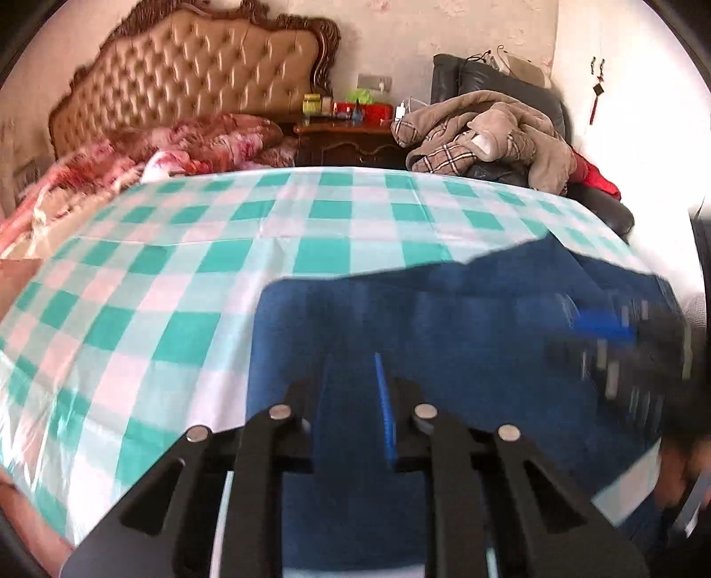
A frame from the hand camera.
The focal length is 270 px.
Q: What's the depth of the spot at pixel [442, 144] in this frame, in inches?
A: About 29.6 in
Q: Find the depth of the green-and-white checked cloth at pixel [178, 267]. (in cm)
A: About 27.0 cm
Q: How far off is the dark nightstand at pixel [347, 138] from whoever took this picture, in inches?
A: About 36.9 in
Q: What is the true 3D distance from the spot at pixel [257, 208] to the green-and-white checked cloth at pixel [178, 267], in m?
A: About 0.146 m
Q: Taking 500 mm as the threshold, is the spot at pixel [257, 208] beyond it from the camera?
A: No
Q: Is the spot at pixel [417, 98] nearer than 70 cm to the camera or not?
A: No
